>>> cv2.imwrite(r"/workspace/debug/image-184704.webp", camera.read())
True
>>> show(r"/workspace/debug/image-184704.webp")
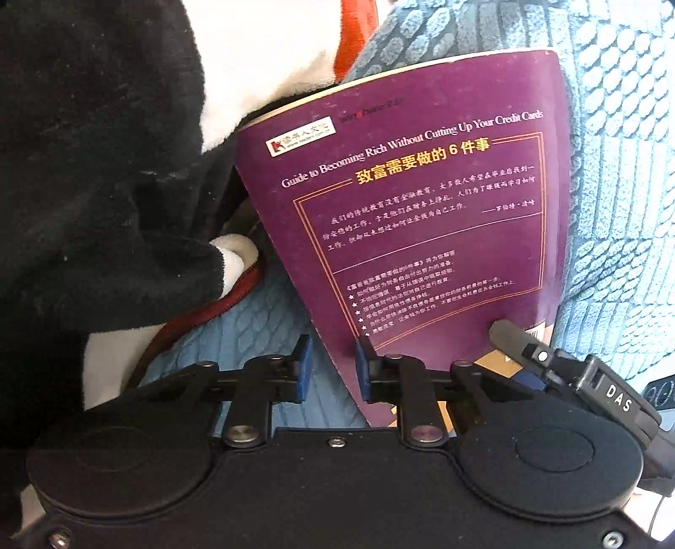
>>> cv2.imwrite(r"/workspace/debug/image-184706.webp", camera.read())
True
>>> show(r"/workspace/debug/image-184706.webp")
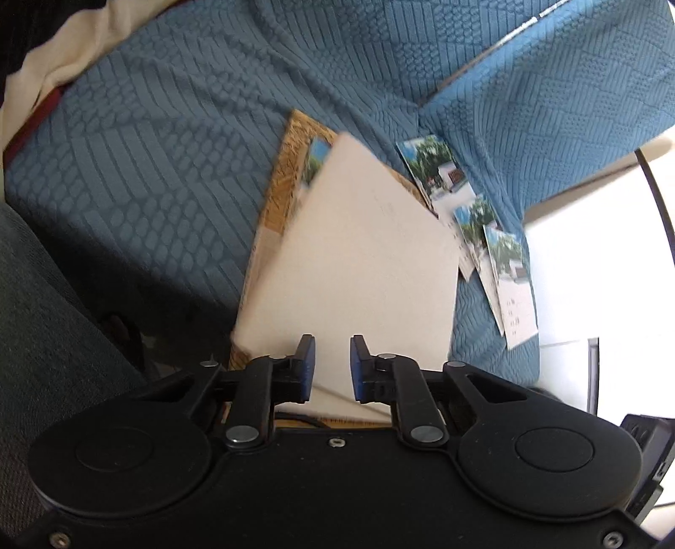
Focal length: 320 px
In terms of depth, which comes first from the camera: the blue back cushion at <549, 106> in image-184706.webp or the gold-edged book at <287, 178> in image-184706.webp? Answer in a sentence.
Between the blue back cushion at <549, 106> in image-184706.webp and the gold-edged book at <287, 178> in image-184706.webp, the lens is nearest to the gold-edged book.
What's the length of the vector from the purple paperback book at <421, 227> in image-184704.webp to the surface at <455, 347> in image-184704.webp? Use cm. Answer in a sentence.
The estimated distance from the surface at <455, 347> in image-184704.webp to the purple paperback book at <421, 227> in image-184704.webp is 8.4 centimeters.
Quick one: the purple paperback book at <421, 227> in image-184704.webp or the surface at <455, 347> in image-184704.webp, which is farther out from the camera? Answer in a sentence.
Of the surface at <455, 347> in image-184704.webp and the purple paperback book at <421, 227> in image-184704.webp, the more remote from the camera is the surface at <455, 347> in image-184704.webp.
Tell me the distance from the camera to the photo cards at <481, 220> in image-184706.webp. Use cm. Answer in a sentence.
In camera coordinates, the photo cards at <481, 220> in image-184706.webp has a depth of 46.7 centimeters.
